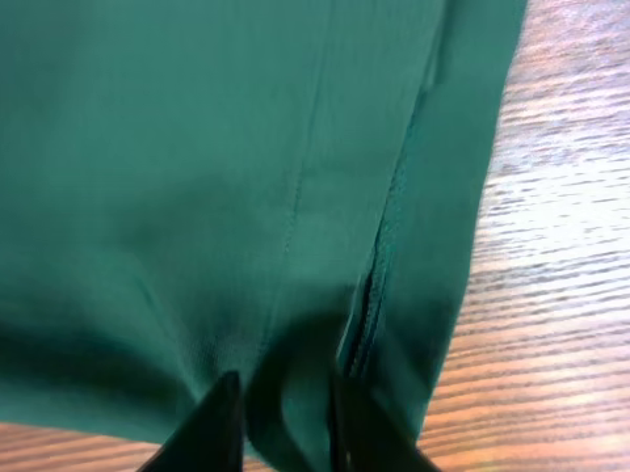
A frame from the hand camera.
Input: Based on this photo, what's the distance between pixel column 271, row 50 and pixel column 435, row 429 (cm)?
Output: 16.2 cm
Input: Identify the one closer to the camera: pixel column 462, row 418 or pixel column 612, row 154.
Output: pixel column 612, row 154
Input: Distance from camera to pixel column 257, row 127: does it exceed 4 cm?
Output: yes
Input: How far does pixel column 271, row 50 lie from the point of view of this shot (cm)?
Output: 9.3 cm
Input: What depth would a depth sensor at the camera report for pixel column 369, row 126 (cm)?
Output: 10.2 cm
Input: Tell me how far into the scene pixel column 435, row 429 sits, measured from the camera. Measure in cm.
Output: 18.0 cm
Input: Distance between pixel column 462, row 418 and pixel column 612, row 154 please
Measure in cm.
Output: 11.6 cm
